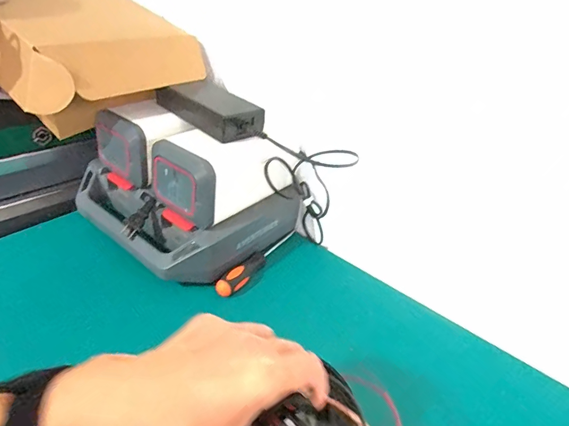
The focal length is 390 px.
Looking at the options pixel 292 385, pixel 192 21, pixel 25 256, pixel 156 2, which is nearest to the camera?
pixel 292 385

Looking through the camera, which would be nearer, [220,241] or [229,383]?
[229,383]

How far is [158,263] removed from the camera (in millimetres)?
482

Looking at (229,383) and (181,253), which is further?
(181,253)

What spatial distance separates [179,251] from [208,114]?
24.0 cm

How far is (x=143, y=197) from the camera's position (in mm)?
542

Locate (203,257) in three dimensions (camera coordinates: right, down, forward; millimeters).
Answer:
(-102, 55, 483)

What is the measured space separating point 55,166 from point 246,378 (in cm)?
57.9

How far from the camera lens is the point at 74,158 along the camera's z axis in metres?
0.651

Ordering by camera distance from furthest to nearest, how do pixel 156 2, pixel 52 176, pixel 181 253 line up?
pixel 156 2 > pixel 52 176 > pixel 181 253

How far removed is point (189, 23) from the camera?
1575 millimetres

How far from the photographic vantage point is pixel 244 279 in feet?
1.711

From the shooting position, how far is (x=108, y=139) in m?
0.546

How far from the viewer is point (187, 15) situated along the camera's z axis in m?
1.562

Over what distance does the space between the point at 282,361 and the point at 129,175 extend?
412 millimetres

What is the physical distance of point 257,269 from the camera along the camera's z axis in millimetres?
549

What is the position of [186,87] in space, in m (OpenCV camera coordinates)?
(-0.148, -0.188, 0.578)

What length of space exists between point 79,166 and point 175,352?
0.552m

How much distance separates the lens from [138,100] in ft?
1.836

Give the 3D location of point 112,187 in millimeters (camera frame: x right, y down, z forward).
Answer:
(-272, -41, 600)

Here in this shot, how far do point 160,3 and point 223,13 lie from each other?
309 millimetres

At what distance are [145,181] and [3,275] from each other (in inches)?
9.25
